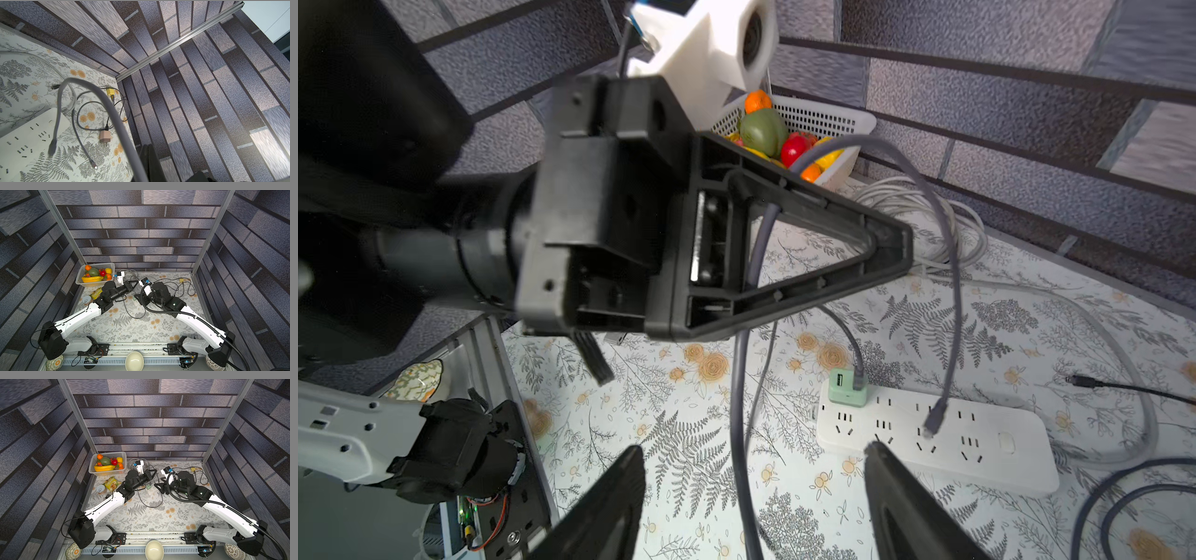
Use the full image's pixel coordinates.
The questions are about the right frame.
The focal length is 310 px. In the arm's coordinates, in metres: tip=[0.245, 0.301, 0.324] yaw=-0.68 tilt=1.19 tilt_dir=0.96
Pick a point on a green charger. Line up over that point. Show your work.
Green charger: at (847, 387)
Where the gripper would land: (806, 544)
Error right in the picture ~ 0.062 m
Error up in the picture ~ 0.125 m
Picture right, in the arm's axes = (cos(yaw), sin(yaw)) = (cos(-0.68), sin(-0.68)) = (0.778, -0.629)
Picture up, in the arm's axes = (-sin(yaw), cos(yaw)) = (0.629, 0.778)
Move = error right * picture right + error up * picture up = 0.062 * (0.778, -0.629) + 0.125 * (0.629, 0.778) = (0.127, 0.058) m
Goal = tip + move = (0.245, 0.301) + (0.127, 0.058) = (0.372, 0.359) m
Distance to move = sqrt(0.127**2 + 0.058**2) = 0.140 m
Lined up already (within 0.02 m)? 0.140 >= 0.02, so no
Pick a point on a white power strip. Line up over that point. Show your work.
White power strip: at (1001, 465)
Where the gripper would land: (806, 544)
Error right in the picture ~ 0.201 m
Error up in the picture ~ 0.056 m
Picture right, in the arm's axes = (cos(yaw), sin(yaw)) = (cos(-0.68), sin(-0.68)) = (0.778, -0.629)
Picture up, in the arm's axes = (-sin(yaw), cos(yaw)) = (0.629, 0.778)
Move = error right * picture right + error up * picture up = 0.201 * (0.778, -0.629) + 0.056 * (0.629, 0.778) = (0.192, -0.083) m
Goal = tip + move = (0.245, 0.301) + (0.192, -0.083) = (0.437, 0.218) m
Distance to move = sqrt(0.192**2 + (-0.083)**2) = 0.209 m
Lined up already (within 0.02 m)? 0.209 >= 0.02, so no
